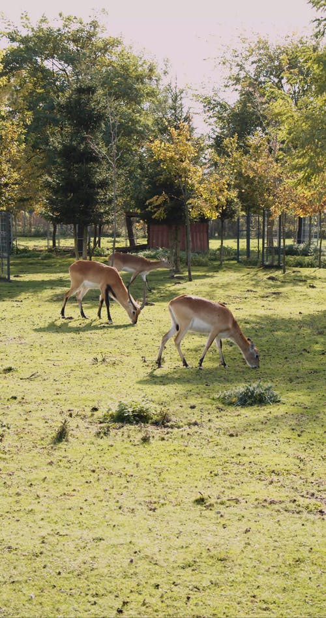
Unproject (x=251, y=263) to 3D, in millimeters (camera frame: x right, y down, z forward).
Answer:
(5793, -2992, 45000)

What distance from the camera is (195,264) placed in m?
44.4

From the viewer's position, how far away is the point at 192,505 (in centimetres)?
770

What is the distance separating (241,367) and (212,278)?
67.3 ft

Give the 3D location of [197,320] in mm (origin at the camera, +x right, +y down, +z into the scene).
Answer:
(718, 235, 14234)

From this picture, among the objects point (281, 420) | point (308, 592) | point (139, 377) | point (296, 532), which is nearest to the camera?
point (308, 592)

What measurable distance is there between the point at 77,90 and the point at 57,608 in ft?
116

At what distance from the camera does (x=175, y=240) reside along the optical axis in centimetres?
4075

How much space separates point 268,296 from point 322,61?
9.09 m

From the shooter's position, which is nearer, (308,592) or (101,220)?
(308,592)

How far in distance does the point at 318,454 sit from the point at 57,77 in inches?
1933

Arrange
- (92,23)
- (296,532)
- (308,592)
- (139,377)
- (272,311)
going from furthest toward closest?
(92,23), (272,311), (139,377), (296,532), (308,592)

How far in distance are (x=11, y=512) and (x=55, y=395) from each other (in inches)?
195

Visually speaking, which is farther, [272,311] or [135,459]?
[272,311]

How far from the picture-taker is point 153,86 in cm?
6091

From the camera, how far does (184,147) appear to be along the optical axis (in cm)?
3325

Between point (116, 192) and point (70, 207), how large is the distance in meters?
3.00

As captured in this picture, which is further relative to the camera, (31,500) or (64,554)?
(31,500)

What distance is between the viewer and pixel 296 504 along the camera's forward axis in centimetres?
767

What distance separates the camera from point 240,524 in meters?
7.21

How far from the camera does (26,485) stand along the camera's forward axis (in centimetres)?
819

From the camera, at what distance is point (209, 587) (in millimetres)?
6004

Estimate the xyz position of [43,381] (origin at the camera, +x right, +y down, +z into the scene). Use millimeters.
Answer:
(-2331, 1416, 13469)
